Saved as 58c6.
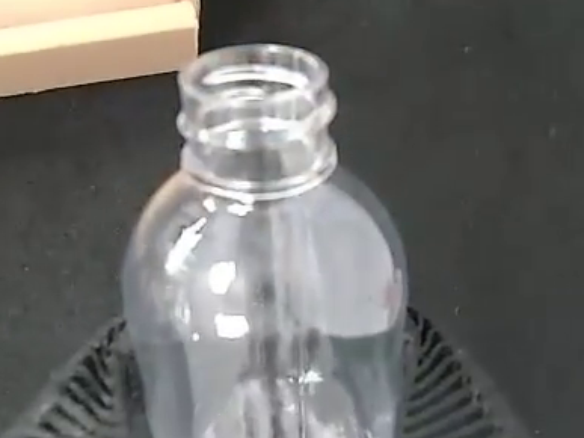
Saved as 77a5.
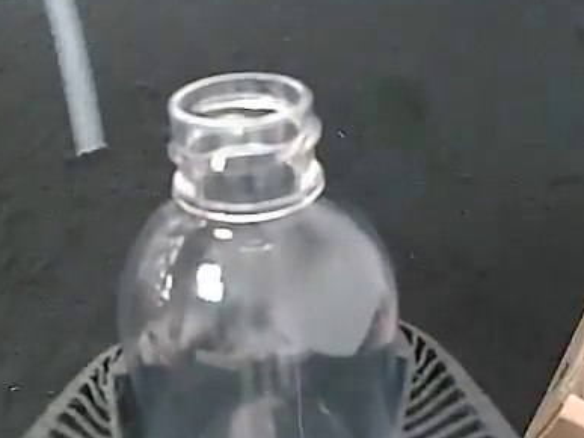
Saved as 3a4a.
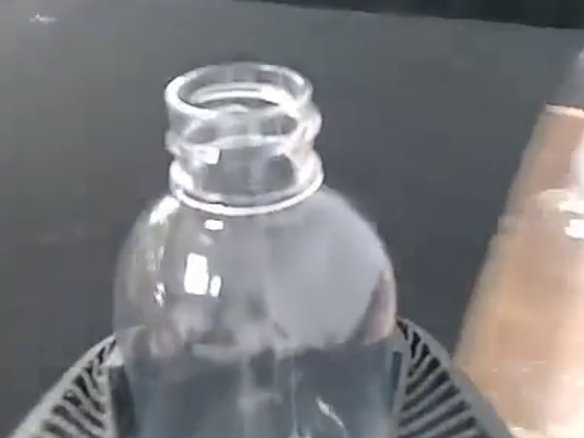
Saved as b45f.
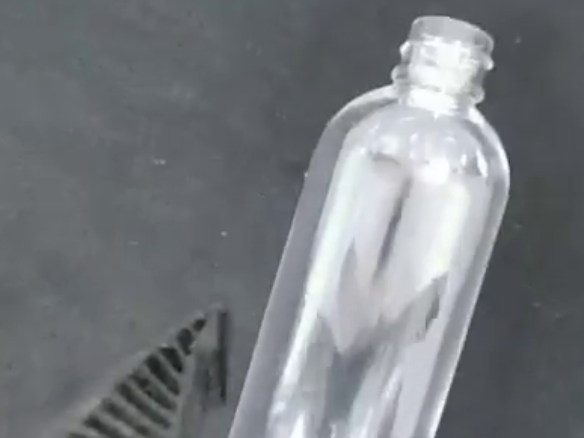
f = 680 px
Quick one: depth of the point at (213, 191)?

roughly 163 mm

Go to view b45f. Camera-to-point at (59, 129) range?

roughly 168 mm

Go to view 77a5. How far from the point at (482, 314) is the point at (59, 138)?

roughly 183 mm

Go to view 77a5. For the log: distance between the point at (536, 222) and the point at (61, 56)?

roughly 222 mm

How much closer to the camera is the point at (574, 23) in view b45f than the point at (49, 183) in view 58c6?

75 mm

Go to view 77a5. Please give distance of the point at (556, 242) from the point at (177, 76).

roughly 176 mm

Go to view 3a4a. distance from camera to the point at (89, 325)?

roughly 255 mm

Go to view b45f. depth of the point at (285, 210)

roughly 161 mm

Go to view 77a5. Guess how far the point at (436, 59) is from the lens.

roughly 319 mm

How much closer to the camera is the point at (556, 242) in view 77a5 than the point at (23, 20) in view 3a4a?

163 mm

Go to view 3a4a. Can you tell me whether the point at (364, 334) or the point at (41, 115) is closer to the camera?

the point at (364, 334)

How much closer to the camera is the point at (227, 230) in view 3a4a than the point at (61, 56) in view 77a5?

197 mm

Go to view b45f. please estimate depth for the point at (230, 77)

roughly 161 mm

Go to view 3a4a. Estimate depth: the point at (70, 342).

roughly 250 mm

